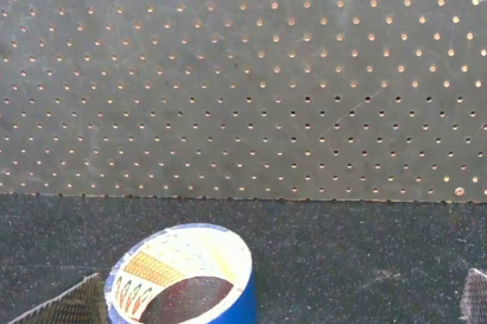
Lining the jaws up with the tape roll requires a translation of 0.082 metres left and 0.154 metres down.
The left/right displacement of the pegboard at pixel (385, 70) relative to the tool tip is 0.080 metres right.
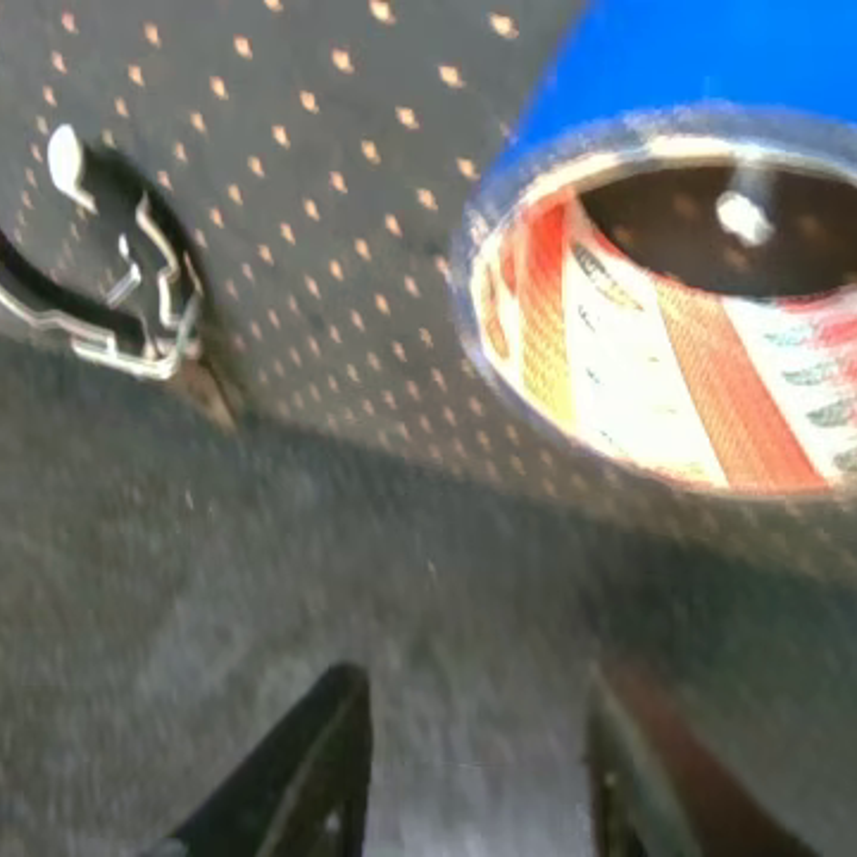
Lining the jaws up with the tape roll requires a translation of 0.066 metres right and 0.024 metres up.
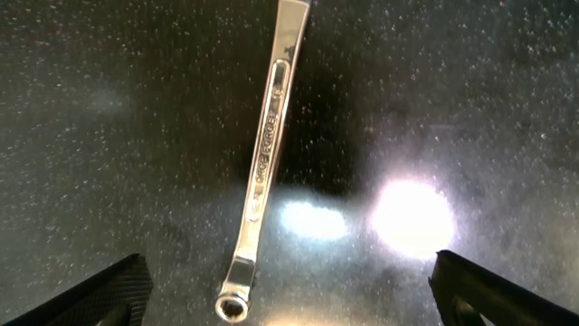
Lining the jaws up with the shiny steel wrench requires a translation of 0.033 metres left and 0.073 metres down.
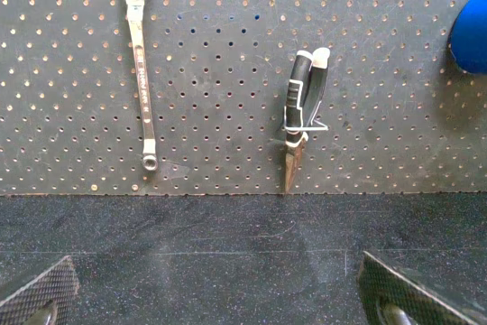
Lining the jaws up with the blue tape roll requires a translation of 0.239 metres right and 0.059 metres up.
